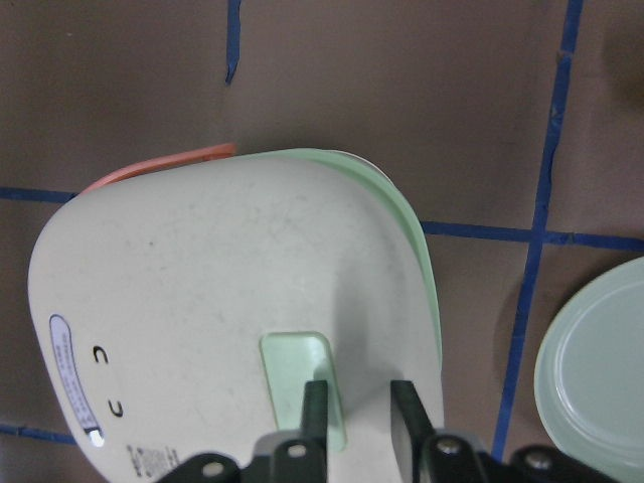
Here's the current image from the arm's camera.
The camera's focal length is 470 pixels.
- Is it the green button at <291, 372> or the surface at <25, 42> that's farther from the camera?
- the surface at <25, 42>
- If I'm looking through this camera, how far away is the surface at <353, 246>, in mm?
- about 168 mm
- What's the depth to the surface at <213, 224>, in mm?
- about 183 mm
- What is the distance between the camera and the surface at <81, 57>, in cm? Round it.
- about 37 cm
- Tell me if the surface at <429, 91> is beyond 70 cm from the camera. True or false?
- false
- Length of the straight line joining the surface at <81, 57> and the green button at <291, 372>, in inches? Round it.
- about 13 in
